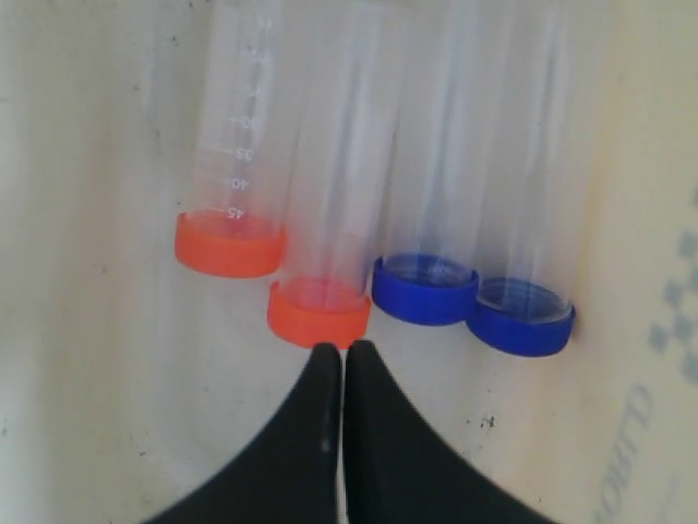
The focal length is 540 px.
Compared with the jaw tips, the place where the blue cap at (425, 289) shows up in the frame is higher.
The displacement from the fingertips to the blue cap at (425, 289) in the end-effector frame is 2 cm right, 0 cm up and 4 cm forward.
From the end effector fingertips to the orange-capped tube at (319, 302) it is 5 cm.
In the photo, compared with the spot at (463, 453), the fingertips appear higher.
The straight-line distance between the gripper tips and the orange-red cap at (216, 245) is 6 cm.
